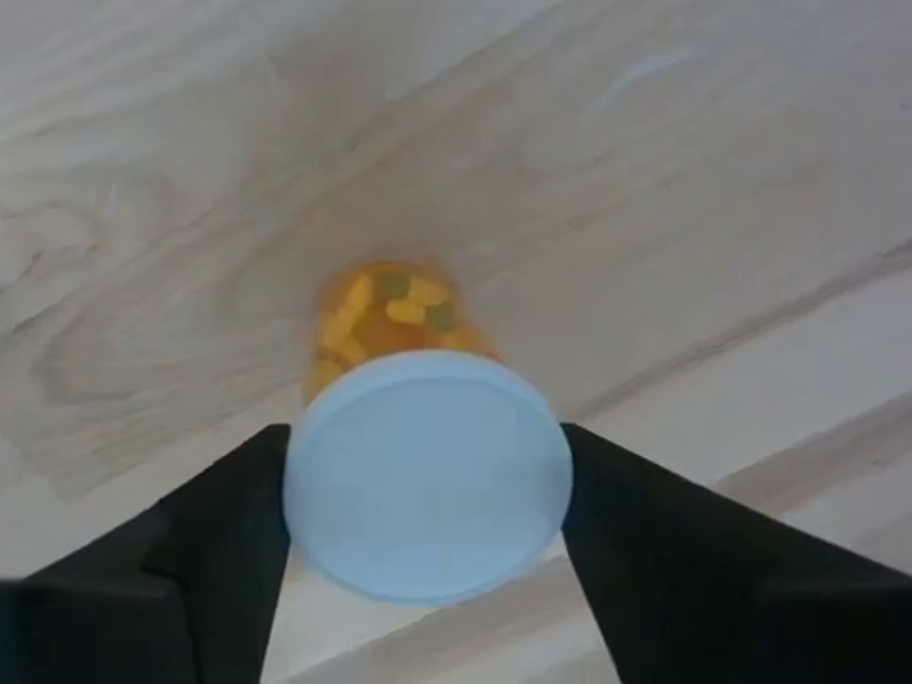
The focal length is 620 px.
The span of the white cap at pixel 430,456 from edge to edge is 43 mm.
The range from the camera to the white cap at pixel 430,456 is 90 mm.
